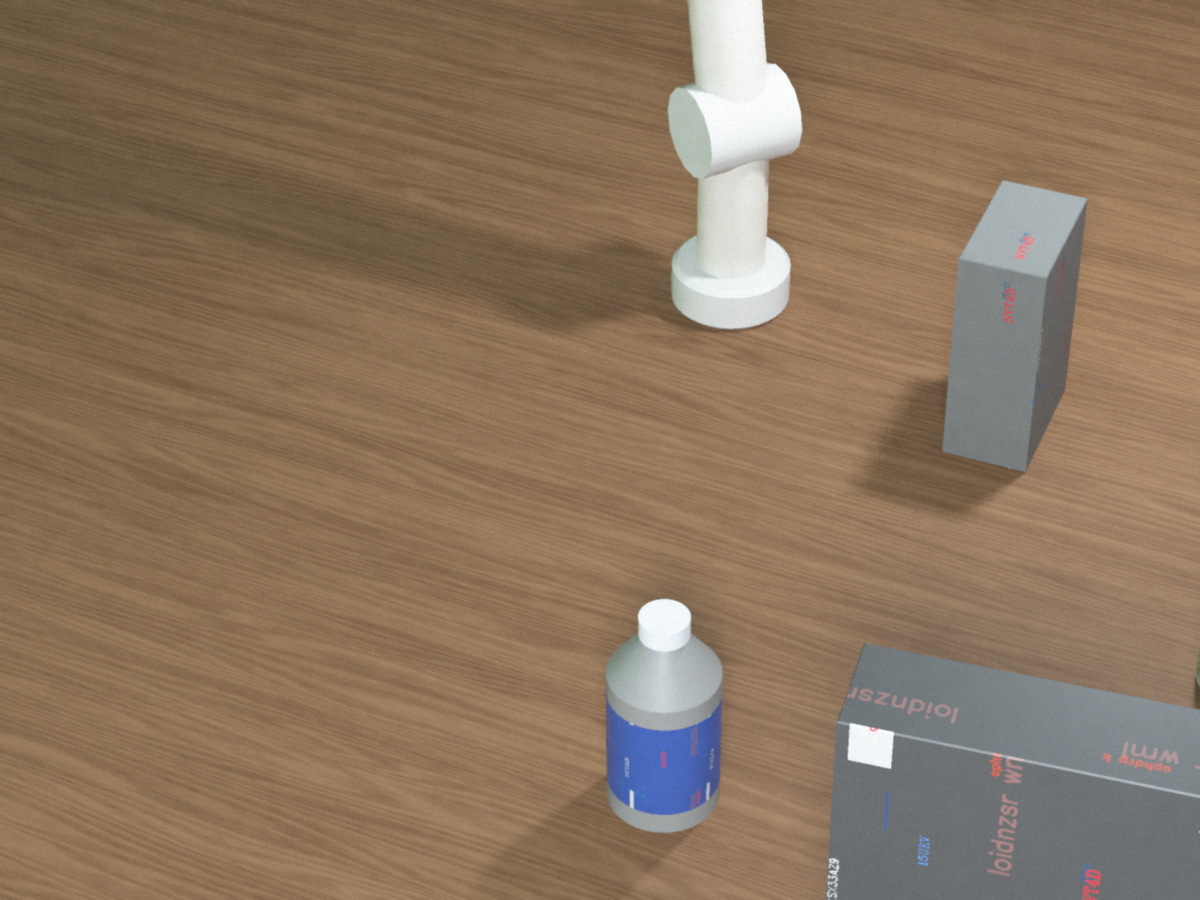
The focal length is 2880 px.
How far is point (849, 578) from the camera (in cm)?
188.7
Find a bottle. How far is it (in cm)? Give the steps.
Pixel: (663, 723)
Edges: (606, 716), (721, 716)
Apparent size = 721 - 606 = 115 px
Actual size ≈ 6.7 cm
Distance = focal length · actual size / apparent size = 2880 · 6.7 / 115 = 167.8 cm
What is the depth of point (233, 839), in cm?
170.9
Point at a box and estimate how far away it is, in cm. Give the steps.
Pixel: (1013, 324)
Edges: (995, 464), (1028, 186)
Apparent size = √((1028 - 995)² + (464 - 186)²) = 280 px
Actual size ≈ 19.1 cm
Distance = focal length · actual size / apparent size = 2880 · 19.1 / 280 = 196.5 cm
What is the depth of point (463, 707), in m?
1.796
